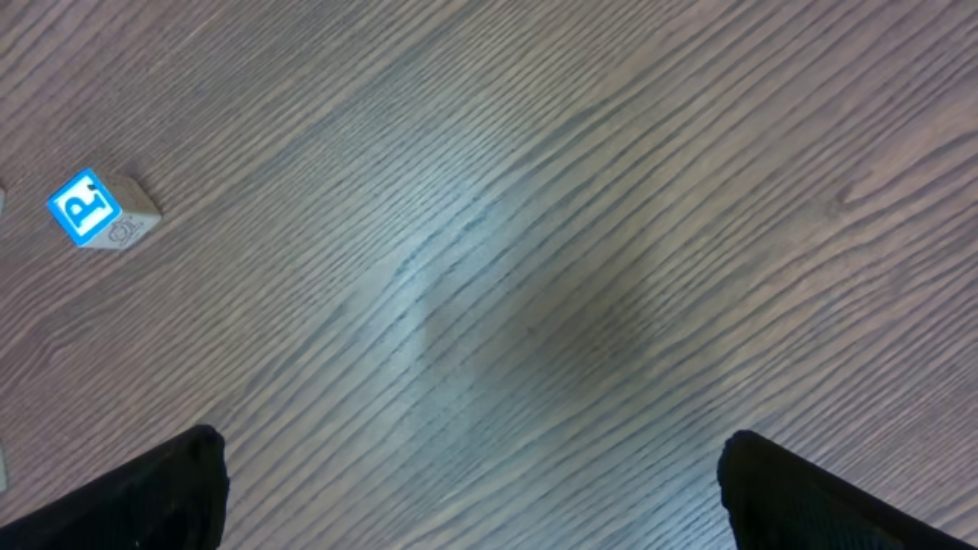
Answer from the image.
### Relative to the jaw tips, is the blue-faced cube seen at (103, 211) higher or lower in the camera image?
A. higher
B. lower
A

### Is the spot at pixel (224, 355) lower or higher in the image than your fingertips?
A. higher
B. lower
A

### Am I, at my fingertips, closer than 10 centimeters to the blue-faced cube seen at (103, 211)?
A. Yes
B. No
B

